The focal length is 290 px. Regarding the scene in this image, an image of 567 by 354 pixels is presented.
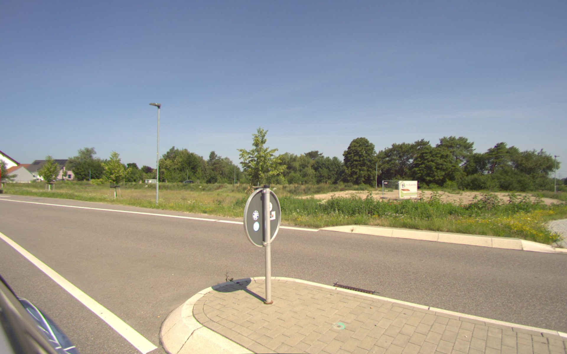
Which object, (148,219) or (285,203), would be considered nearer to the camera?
(148,219)

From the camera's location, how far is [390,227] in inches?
307

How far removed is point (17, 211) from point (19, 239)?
8858 millimetres

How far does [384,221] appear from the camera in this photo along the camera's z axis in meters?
8.25

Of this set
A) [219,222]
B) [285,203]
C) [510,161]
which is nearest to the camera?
[219,222]

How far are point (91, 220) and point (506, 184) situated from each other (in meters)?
66.0

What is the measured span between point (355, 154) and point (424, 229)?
69.6 m

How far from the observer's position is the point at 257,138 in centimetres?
1322

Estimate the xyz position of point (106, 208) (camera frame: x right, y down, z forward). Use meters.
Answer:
(-8.71, 1.57, 14.84)

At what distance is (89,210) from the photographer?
13.6 meters

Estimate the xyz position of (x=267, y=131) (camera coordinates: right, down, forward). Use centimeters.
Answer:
(-51, -198, 1348)

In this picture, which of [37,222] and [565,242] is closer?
[565,242]

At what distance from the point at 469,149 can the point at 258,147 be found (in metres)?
81.1

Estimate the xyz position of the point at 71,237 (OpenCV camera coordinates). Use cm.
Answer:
(-526, 153, 747)

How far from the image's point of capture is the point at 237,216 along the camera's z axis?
11187 millimetres

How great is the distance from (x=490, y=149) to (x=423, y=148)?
13.6 metres

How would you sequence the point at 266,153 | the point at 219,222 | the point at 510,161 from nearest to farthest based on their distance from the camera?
the point at 219,222 < the point at 266,153 < the point at 510,161

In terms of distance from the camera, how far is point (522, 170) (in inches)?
2391

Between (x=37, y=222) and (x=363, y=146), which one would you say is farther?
(x=363, y=146)

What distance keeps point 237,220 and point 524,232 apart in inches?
305

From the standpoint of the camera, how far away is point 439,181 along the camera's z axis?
67955mm

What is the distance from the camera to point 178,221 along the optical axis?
10073 mm

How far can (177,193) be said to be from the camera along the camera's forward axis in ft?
222
